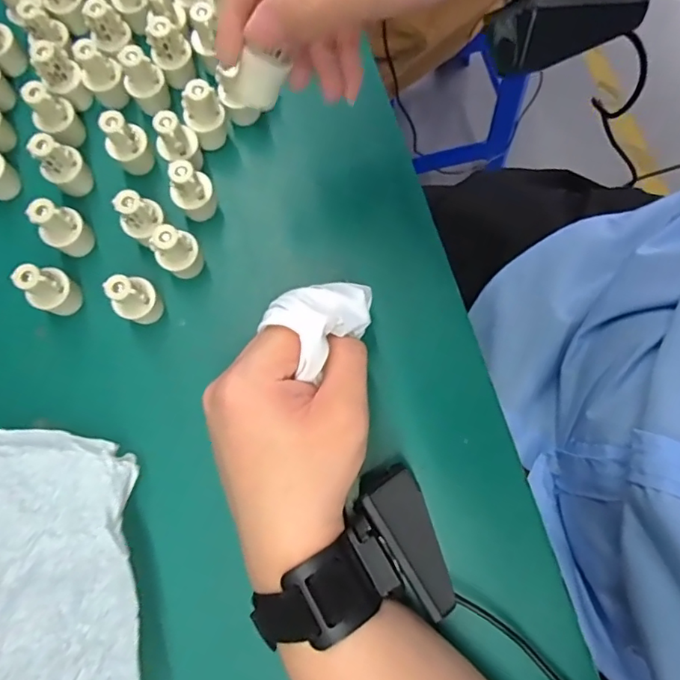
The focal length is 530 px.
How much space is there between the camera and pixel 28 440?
0.879 ft

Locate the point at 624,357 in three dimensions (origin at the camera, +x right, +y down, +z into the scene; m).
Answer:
(0.180, 0.011, 0.336)

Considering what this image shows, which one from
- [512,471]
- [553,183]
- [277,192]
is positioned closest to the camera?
[512,471]

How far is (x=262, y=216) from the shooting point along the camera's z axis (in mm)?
333

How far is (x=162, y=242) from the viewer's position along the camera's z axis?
28.3 centimetres

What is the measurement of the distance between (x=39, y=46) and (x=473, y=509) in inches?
14.33

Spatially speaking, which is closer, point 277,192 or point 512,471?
point 512,471

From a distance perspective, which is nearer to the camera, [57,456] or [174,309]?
[57,456]

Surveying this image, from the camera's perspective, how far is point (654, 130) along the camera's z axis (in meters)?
1.018

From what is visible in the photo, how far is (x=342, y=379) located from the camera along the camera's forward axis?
0.810ft

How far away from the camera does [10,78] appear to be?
1.160 ft

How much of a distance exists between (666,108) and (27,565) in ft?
3.848

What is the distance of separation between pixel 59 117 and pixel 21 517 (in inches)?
9.00

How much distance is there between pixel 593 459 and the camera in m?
0.321

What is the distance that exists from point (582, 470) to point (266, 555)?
0.692ft

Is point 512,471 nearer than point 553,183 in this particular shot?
Yes

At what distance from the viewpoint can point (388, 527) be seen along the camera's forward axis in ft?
0.827

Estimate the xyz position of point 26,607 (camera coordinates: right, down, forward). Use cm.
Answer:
(-14.5, 12.4, 24.5)

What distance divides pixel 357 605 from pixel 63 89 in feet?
1.107

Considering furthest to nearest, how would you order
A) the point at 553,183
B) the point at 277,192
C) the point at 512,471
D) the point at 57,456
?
the point at 553,183 > the point at 277,192 > the point at 512,471 > the point at 57,456

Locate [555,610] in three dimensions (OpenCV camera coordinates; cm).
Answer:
(11.6, 14.5, 28.4)

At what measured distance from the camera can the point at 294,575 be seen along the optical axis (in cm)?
23.0

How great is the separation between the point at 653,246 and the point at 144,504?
37.1 centimetres
